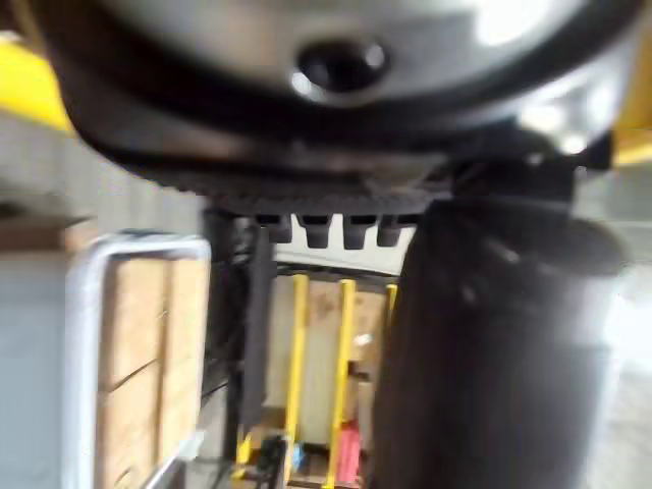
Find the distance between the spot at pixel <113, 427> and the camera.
The z-distance from the camera to the spot at pixel <113, 427> is 21.1in.
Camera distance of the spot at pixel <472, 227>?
The depth of the spot at pixel <472, 227> is 2.0in.
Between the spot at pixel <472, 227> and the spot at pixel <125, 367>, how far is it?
The spot at pixel <125, 367> and the spot at pixel <472, 227> are 27.4in apart.
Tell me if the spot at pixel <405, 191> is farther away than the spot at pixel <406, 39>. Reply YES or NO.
YES.
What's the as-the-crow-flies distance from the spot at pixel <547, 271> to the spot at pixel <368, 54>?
From the spot at pixel <547, 271> to the spot at pixel <368, 54> it is 1.6in.
